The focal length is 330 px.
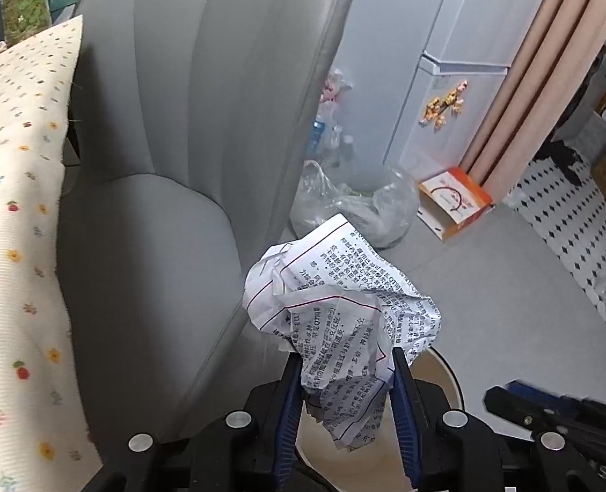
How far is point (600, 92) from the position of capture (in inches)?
56.25

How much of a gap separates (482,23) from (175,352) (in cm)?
94.5

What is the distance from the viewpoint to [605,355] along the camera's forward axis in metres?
0.853

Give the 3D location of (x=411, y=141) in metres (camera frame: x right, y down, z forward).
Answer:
(0.301, -0.303, 0.877)

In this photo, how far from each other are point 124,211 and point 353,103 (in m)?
0.767

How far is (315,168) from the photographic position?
83.8 centimetres

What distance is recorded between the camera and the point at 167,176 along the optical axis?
0.540 metres

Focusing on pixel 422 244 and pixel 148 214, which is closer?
pixel 148 214

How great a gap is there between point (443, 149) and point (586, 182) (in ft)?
4.988

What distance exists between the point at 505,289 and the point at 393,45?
875 mm

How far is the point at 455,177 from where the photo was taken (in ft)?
3.723

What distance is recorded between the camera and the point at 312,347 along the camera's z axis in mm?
96

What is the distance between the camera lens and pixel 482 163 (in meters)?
1.104

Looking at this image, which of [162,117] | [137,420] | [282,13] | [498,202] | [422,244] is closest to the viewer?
[282,13]

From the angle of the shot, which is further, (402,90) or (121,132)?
(402,90)

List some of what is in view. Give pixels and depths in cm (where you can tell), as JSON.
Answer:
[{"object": "fridge", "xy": [458, 93], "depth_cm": 79.4}, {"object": "grey padded chair", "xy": [173, 157], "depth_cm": 51.0}, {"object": "cream waste bin", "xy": [447, 388]}]

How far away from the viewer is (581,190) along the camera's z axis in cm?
149.7

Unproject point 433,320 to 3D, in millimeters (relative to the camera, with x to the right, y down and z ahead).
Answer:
(50, 28, 117)
